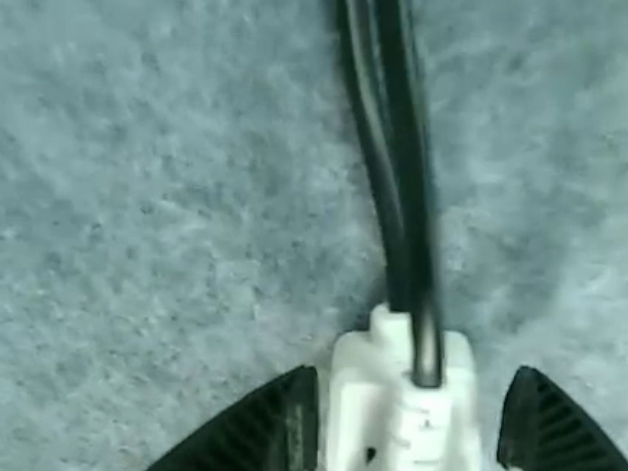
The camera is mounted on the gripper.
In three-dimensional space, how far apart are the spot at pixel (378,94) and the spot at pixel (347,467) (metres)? The distance is about 0.066 metres.
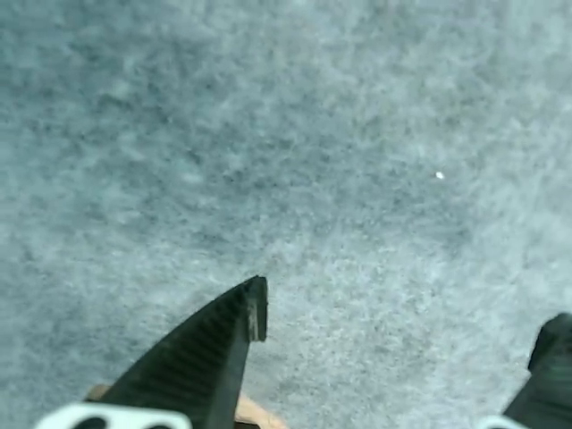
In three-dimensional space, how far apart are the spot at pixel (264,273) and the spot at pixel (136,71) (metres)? The distance is about 0.069 metres.
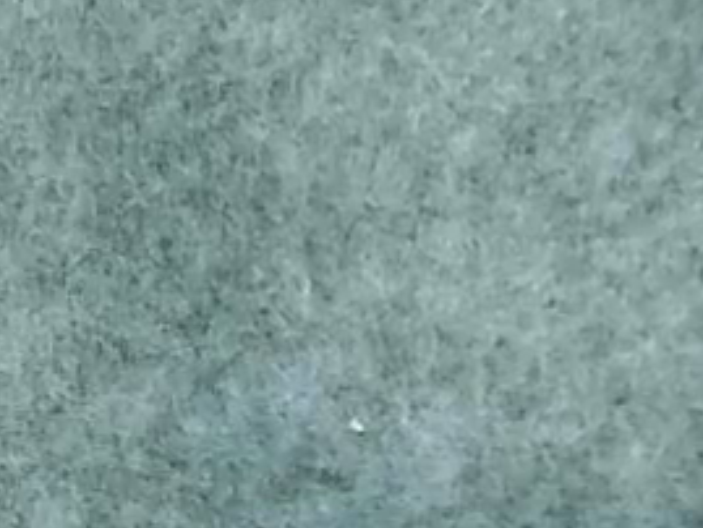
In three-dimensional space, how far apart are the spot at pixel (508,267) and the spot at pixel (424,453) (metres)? The distance is about 0.025 metres.
